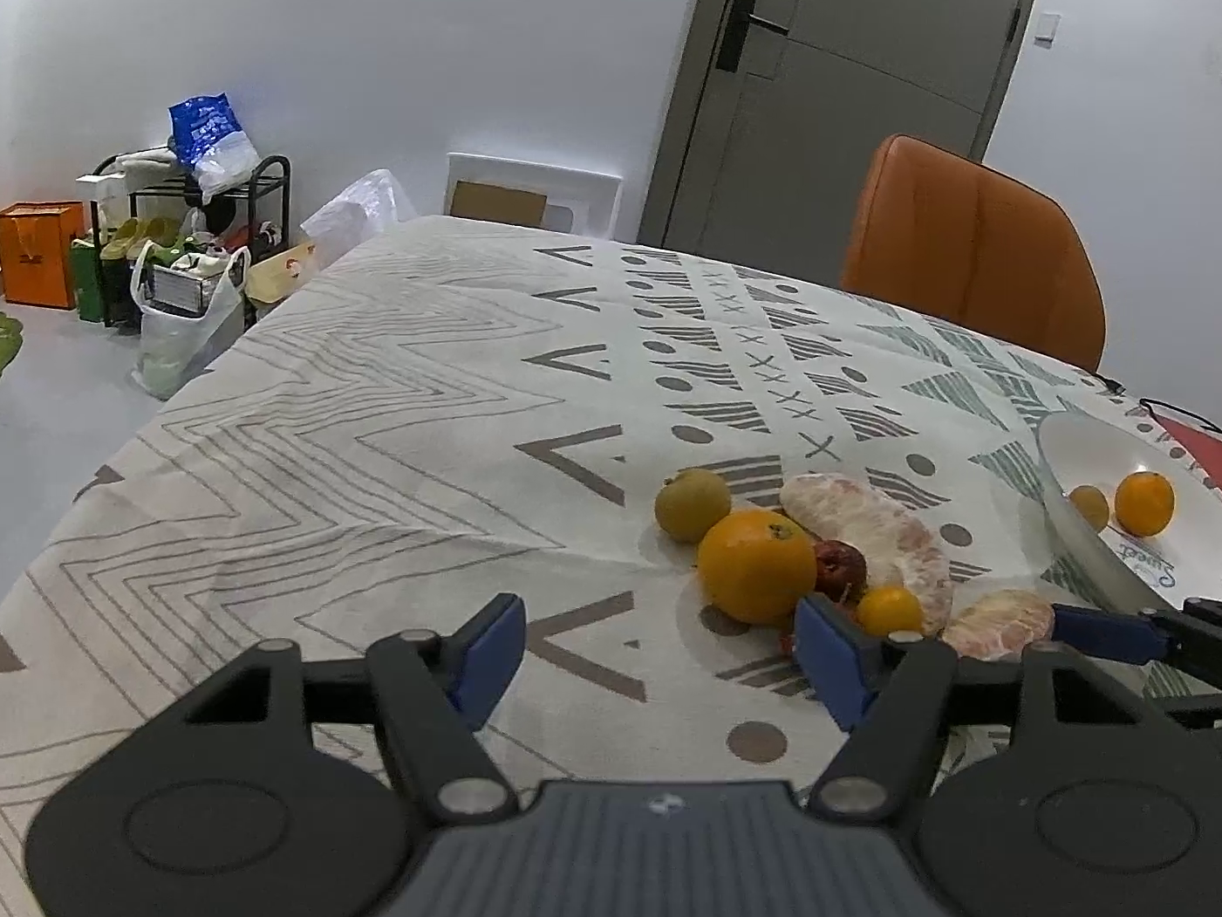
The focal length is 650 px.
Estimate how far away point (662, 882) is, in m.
0.048
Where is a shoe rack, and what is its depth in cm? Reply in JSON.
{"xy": [190, 236], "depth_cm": 127.8}
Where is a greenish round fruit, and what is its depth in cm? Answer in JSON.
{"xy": [692, 504], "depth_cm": 22.8}
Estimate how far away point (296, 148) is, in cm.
142.8
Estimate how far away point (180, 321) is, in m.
1.193
